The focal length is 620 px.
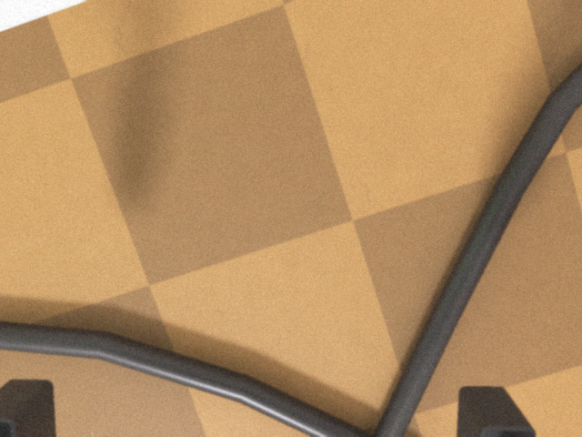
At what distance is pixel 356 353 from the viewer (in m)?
0.155

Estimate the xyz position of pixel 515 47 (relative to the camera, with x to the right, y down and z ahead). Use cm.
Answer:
(5.1, -3.9, 14.1)

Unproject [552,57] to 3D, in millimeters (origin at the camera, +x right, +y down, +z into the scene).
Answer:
(60, -37, 141)

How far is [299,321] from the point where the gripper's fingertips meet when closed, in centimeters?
4.0

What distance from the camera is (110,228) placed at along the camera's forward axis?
15.1 centimetres

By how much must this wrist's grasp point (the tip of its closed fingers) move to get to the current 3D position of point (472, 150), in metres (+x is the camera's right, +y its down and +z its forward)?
(0.050, -0.055, 0.028)

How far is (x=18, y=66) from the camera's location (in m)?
0.145

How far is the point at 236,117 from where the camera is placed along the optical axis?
0.479ft

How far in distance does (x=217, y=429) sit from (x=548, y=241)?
9.5 cm

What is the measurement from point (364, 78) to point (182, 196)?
5.1cm

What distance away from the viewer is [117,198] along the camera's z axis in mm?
150

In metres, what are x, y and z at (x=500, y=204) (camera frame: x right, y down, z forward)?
(0.048, -0.003, 0.141)

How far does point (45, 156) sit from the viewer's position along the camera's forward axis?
0.149 metres

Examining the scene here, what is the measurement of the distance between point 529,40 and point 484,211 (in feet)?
0.132

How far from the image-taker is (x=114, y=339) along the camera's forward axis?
15.1 centimetres

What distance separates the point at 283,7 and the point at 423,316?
8.1 cm

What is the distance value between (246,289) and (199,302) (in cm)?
1.2

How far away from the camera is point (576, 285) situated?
0.493ft

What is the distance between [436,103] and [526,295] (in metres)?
0.052

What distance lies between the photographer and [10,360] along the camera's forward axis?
15.8 cm
